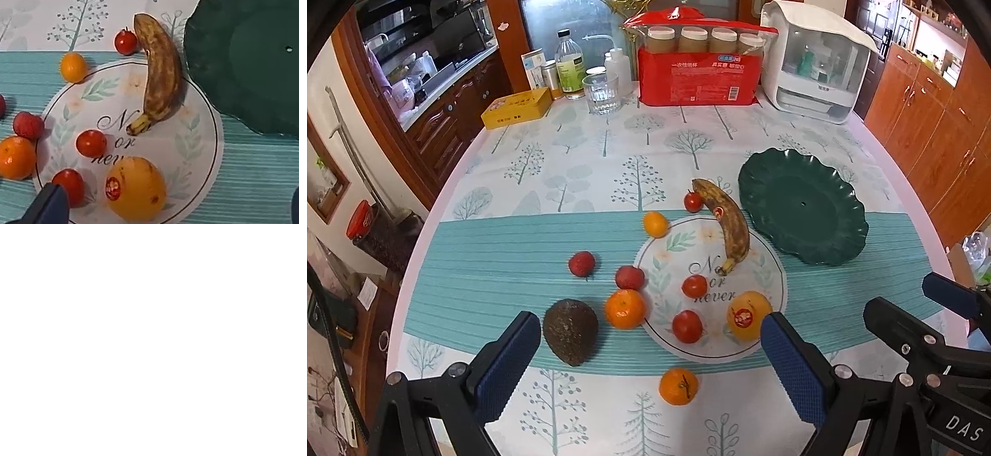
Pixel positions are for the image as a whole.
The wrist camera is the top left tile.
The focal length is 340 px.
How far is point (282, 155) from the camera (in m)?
0.313
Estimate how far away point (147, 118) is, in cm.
33.5
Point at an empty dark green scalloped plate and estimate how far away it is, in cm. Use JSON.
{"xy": [288, 58], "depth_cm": 36.5}
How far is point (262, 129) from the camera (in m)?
0.303
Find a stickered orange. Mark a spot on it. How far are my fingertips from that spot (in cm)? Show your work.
Where the fingertips would meet: pixel (183, 188), depth ≈ 12.9 cm
Stickered orange: pixel (136, 188), depth ≈ 25.9 cm
Ahead = object depth - fingertip depth = 25.9 - 12.9 = 13.0 cm
Right of the fingertips ≈ -3.6 cm
Down from the fingertips ≈ 3.7 cm
Total distance = √(ahead² + right² + down²) = √(13.0² + (-3.6)² + 3.7²) = 14.0 cm
